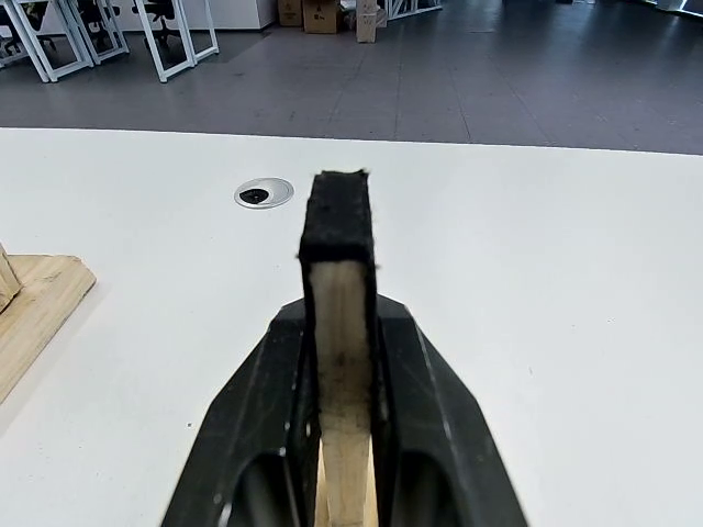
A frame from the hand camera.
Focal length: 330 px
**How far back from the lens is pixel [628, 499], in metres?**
0.139 m

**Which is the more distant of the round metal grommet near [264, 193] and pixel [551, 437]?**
the round metal grommet near [264, 193]

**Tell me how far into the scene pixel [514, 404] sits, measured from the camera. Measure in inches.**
6.6 in

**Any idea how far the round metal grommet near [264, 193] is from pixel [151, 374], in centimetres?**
17.2 cm

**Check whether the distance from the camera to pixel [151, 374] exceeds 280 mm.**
no

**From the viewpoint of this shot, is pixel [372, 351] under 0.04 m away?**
no

